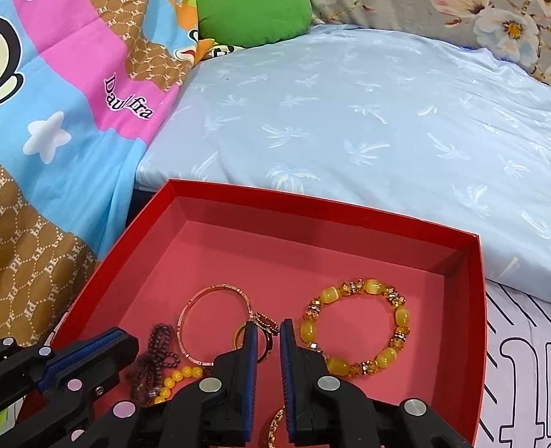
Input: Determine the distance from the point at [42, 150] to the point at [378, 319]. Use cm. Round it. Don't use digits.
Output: thirty-six centimetres
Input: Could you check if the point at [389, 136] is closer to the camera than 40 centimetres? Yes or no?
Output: yes
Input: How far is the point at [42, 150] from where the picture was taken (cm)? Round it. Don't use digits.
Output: twenty-two centimetres
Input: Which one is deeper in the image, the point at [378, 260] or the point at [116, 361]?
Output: the point at [378, 260]
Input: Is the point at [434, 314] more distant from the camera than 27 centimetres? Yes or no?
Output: no
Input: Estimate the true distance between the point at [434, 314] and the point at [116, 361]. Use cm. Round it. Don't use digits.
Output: twenty centimetres
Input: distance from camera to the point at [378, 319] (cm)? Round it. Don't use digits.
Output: seventeen centimetres
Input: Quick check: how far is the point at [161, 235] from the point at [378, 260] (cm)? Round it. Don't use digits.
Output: eighteen centimetres
